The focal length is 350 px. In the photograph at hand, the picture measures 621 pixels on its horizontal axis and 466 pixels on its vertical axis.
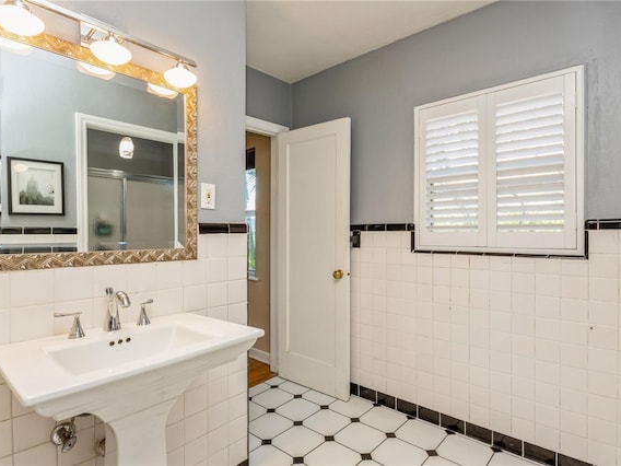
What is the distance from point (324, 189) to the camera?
2666 millimetres

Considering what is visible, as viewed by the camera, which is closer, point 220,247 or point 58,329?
point 58,329

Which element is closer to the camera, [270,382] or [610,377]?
[610,377]

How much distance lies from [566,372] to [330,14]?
2.41 metres

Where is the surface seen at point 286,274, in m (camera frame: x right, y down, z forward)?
(-0.19, 0.35, 2.95)

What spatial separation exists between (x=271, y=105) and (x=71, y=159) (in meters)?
1.87

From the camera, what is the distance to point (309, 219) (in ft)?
9.08

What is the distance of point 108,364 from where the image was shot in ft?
4.26

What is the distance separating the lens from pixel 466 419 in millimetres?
2092

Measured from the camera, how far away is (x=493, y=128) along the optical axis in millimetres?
1962

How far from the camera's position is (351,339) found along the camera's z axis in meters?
2.67

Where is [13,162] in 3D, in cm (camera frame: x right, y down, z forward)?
(-102, -24, 125)

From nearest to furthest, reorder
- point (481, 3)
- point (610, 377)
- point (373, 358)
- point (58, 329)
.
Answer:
point (58, 329) < point (610, 377) < point (481, 3) < point (373, 358)

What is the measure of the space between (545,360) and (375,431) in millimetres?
1069

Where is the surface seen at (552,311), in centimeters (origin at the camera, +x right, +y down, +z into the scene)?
(128, 41, 178)

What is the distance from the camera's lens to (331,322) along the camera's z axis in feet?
8.72

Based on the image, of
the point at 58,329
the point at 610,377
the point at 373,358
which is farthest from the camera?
the point at 373,358

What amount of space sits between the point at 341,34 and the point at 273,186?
4.32ft

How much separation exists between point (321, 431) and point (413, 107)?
217 cm

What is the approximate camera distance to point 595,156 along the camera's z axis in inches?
65.4

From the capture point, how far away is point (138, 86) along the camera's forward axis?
61.1 inches

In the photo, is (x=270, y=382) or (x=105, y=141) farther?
(x=270, y=382)

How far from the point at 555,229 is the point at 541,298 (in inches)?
14.7
